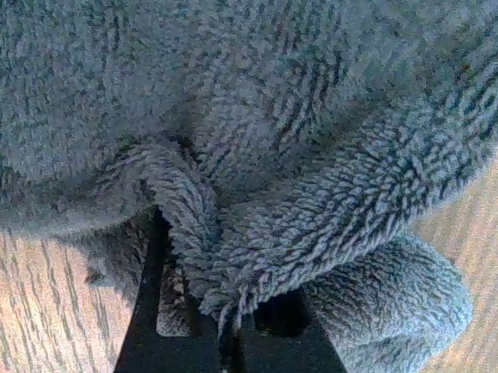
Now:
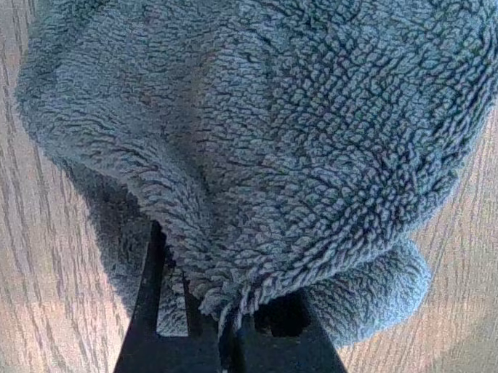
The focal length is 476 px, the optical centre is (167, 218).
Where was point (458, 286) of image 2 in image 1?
out of view
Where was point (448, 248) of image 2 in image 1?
out of view
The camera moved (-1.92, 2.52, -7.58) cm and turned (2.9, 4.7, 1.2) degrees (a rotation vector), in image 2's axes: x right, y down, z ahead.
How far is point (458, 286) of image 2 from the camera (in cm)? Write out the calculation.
Match in image 1: out of view, so can't triangulate
Depth ≈ 27.6 cm
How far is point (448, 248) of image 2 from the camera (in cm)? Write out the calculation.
Match in image 1: out of view, so can't triangulate
Depth ≈ 25.8 cm
